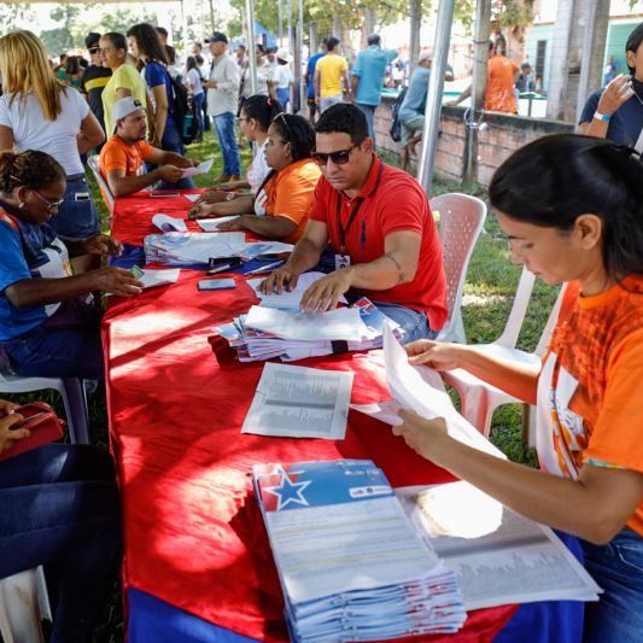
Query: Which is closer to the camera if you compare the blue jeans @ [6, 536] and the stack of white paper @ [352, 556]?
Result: the stack of white paper
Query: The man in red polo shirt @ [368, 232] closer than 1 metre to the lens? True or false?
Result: false
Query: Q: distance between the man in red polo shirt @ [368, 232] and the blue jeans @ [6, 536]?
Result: 1.29 metres
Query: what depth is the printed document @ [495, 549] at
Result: 1.12 metres
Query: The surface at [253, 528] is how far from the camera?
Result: 1.19 metres
